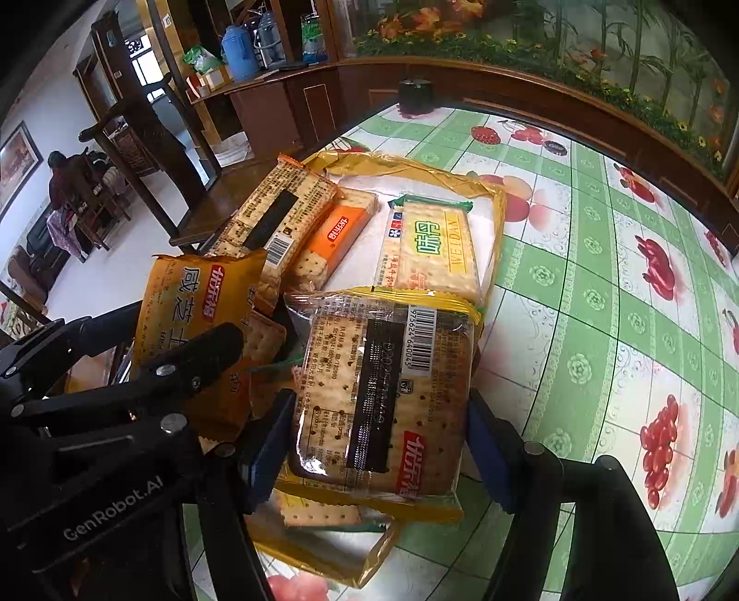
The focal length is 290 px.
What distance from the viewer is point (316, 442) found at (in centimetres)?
9.8

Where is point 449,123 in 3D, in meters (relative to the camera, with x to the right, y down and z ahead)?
(0.109, -0.291, 0.343)

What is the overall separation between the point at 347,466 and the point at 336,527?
0.203 ft

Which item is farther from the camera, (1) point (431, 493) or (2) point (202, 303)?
(2) point (202, 303)

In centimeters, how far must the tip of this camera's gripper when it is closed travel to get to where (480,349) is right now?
8.5

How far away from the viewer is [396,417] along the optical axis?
0.101m

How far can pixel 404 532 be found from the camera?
0.129 metres

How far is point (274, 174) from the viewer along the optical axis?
0.198m

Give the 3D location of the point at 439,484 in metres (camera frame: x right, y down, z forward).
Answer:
(0.024, 0.063, 0.092)

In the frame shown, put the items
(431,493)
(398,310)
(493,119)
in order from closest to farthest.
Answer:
(431,493) < (398,310) < (493,119)

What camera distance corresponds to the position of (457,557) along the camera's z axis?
11.7cm

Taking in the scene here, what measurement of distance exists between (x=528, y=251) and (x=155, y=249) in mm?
2150

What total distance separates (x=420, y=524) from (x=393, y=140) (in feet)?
1.323

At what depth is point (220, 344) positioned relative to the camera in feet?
0.322

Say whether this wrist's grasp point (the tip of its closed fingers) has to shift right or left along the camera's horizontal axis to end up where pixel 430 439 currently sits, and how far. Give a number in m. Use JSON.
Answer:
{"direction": "right", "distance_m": 0.019}

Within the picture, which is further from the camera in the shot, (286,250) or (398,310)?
(286,250)

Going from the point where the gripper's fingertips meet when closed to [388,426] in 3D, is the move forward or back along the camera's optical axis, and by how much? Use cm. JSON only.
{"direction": "back", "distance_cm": 2.9}

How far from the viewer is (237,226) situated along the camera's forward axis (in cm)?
17.7

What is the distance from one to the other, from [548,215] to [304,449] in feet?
0.929

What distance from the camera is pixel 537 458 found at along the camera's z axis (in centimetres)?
6.7

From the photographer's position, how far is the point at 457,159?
11.35 inches

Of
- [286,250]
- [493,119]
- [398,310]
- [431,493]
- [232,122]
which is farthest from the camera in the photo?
[232,122]

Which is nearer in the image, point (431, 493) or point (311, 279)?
point (431, 493)

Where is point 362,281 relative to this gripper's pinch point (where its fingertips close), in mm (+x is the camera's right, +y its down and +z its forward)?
(-12, -64, 82)

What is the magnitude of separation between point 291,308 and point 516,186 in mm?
260

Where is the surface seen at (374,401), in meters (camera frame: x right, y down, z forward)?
(-0.001, 0.031, 0.103)

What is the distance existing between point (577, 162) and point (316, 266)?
0.380 metres
